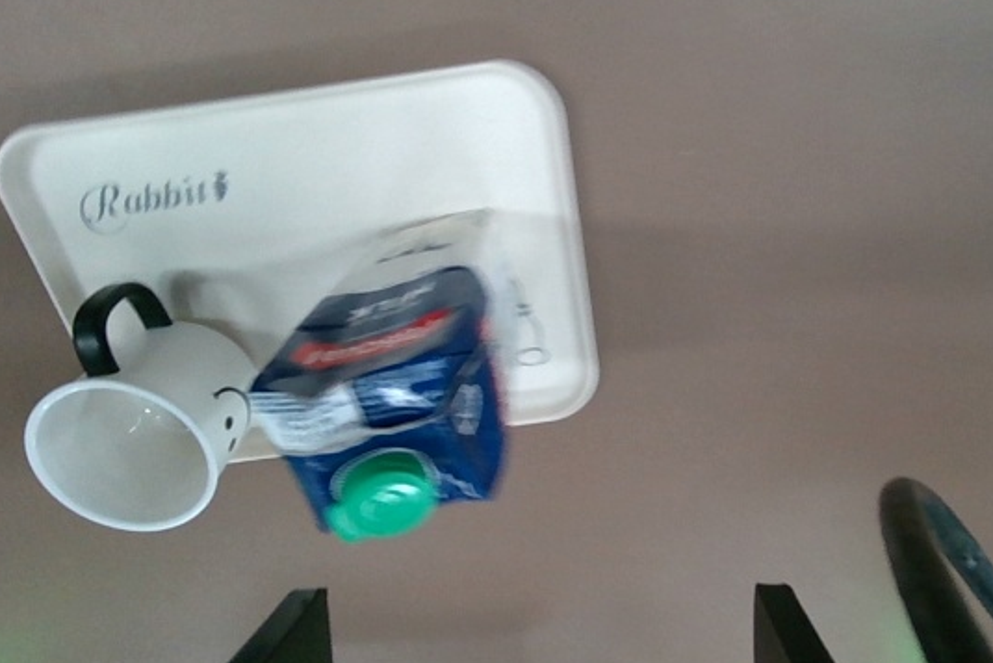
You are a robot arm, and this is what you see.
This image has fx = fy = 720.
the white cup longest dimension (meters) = 0.116
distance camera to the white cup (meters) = 0.426
